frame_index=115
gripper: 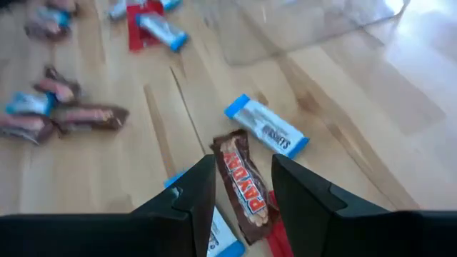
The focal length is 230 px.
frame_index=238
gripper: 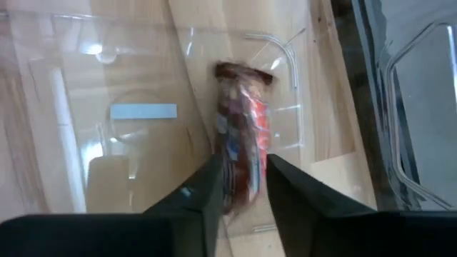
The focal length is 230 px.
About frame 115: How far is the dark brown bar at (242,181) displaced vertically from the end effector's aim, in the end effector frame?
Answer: About 2.5 in down.
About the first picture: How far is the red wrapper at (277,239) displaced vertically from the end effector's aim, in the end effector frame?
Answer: That's 3.9 in down, gripper frame.
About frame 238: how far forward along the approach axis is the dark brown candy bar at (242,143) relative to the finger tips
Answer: 1.1 in ahead.
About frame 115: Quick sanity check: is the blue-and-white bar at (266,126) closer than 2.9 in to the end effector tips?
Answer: No
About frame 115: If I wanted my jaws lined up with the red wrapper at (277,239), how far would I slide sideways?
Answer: It comes to 1.2 in right.
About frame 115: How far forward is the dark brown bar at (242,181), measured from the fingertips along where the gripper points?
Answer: 3.3 in along the approach axis.
